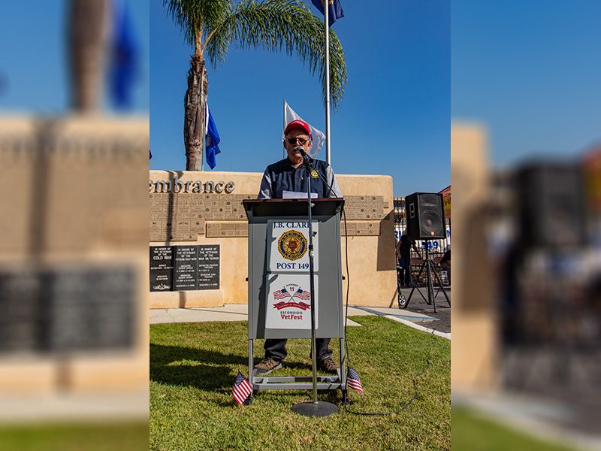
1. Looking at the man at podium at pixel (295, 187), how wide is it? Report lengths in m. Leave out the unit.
0.55
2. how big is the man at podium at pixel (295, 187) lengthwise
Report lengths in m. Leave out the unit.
1.68
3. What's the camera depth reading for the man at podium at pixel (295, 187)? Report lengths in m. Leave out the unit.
3.87
